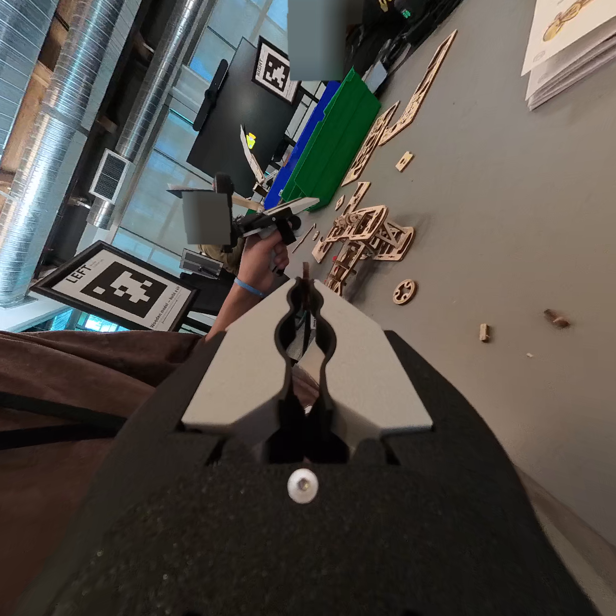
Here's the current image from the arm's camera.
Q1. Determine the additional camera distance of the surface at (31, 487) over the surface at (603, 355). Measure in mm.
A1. around 114 mm

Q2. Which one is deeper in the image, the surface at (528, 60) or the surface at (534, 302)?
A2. the surface at (528, 60)

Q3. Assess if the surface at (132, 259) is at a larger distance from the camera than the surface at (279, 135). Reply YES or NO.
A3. NO

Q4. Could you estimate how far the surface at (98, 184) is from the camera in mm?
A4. around 3800 mm

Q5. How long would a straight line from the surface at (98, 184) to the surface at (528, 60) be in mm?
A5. around 5120 mm

